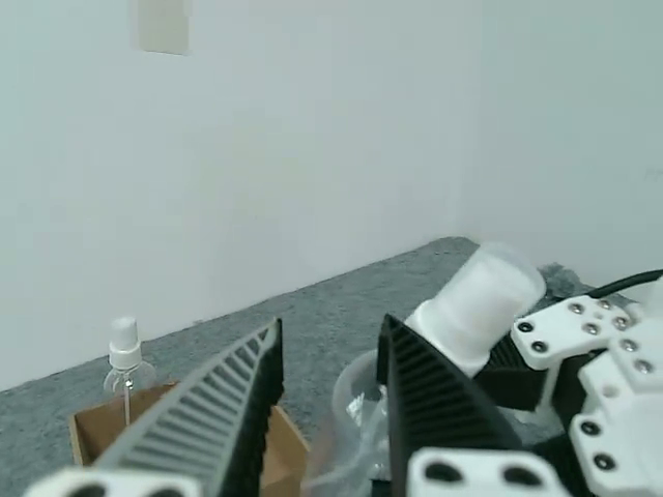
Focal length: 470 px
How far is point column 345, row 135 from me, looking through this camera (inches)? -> approximately 26.7 inches
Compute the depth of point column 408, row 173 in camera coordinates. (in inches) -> approximately 30.5 inches
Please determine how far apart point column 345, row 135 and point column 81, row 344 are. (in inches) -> approximately 17.1 inches
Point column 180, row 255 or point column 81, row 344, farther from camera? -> point column 180, row 255
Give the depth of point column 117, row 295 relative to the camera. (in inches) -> approximately 22.5 inches
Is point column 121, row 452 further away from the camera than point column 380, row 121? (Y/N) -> N
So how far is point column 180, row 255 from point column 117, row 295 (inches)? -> approximately 3.5 inches
